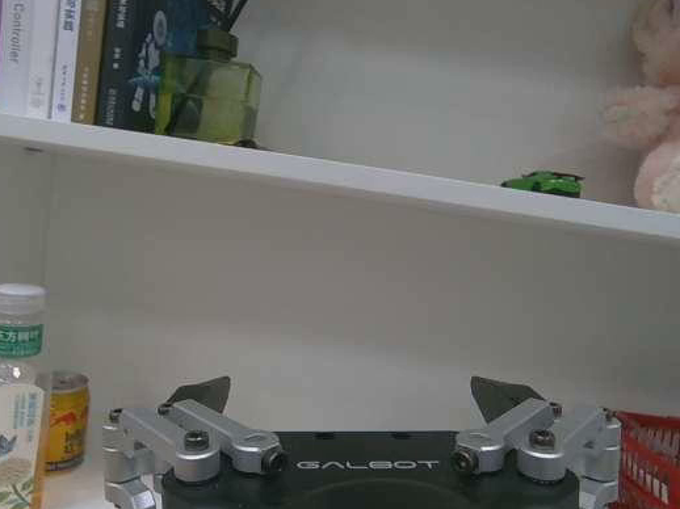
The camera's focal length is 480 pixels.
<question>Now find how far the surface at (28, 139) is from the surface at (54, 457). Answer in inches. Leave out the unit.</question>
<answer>11.9</answer>
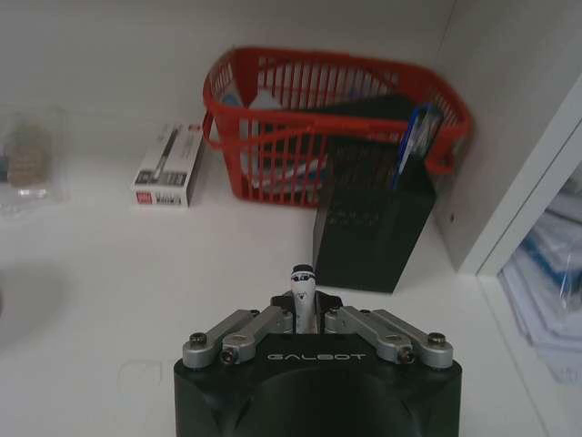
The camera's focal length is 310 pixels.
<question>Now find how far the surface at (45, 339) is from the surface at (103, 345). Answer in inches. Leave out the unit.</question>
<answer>1.8</answer>
